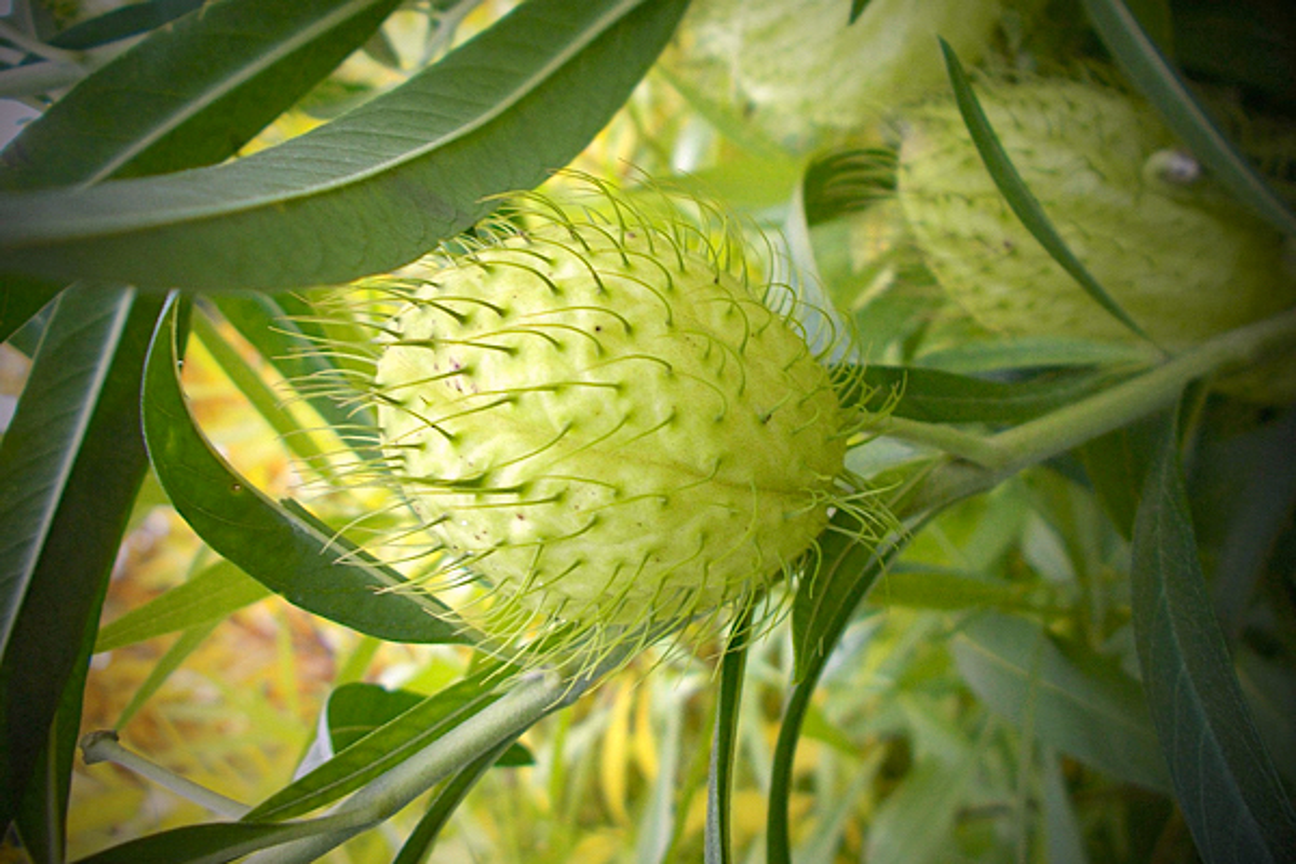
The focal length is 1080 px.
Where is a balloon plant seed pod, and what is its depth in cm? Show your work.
Pixel: (605, 417)
Edges: (346, 301), (886, 525)
Span in pixels = sqrt((886 - 346)^2 + (525 - 301)^2) = 585 px
True span: about 7.0 cm
Depth = focal length * true span / span in pixels = 1080 * 7.0 / 585 = 12.9 cm
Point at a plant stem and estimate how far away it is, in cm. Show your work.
Pixel: (156, 774)
Edges: (81, 739), (243, 813)
Span in pixels = sqrt((243 - 81)^2 + (813 - 739)^2) = 178 px
True span: about 2.4 cm
Depth = focal length * true span / span in pixels = 1080 * 2.4 / 178 = 14.6 cm
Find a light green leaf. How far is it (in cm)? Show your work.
Pixel: (379, 750)
Edges: (249, 821), (500, 690)
Span in pixels = sqrt((500 - 249)^2 + (821 - 690)^2) = 283 px
True span: about 3.8 cm
Depth = focal length * true span / span in pixels = 1080 * 3.8 / 283 = 14.5 cm
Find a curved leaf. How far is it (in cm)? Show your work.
Pixel: (271, 523)
Edges: (145, 411), (461, 640)
Span in pixels = sqrt((461 - 145)^2 + (640 - 411)^2) = 390 px
True span: about 5.3 cm
Depth = focal length * true span / span in pixels = 1080 * 5.3 / 390 = 14.7 cm
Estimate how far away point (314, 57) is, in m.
0.15
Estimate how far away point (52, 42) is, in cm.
17.5
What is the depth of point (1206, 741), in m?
0.14
